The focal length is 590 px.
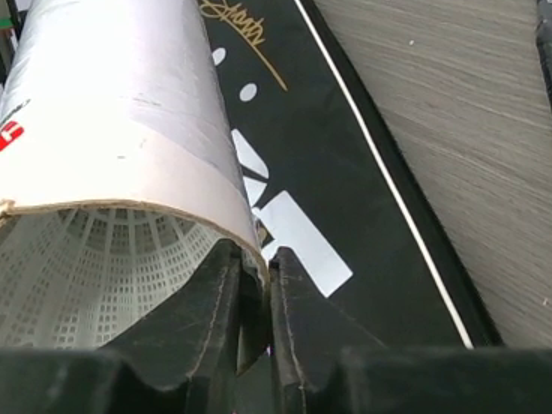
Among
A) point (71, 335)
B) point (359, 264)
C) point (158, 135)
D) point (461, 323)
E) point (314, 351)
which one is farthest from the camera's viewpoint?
point (359, 264)

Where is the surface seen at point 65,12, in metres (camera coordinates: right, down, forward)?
(-0.063, -0.058, 0.172)

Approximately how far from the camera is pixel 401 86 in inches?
15.79

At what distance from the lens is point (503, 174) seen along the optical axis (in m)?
0.334

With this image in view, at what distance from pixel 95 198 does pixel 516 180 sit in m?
0.281

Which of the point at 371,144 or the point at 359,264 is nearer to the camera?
the point at 359,264

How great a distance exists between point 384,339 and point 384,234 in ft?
0.197

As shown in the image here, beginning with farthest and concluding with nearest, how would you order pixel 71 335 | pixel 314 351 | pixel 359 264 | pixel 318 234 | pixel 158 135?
pixel 318 234 → pixel 359 264 → pixel 71 335 → pixel 158 135 → pixel 314 351

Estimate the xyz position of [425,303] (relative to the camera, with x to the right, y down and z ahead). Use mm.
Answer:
(76, 49, 303)

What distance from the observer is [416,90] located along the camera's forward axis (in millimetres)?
393

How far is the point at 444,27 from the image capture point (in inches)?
16.00

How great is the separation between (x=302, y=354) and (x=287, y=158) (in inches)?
12.81

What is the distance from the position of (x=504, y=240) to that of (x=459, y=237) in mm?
24

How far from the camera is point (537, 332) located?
0.288m

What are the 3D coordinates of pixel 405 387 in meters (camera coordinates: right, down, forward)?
(0.007, 0.010, 0.034)

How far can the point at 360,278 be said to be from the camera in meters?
0.330

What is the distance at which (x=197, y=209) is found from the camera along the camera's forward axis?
0.369 feet

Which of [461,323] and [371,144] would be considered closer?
[461,323]

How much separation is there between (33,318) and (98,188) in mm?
51

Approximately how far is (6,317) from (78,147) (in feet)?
0.150

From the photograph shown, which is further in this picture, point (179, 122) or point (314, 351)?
point (179, 122)

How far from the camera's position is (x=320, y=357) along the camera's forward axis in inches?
3.15

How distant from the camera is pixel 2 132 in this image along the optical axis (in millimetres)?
128
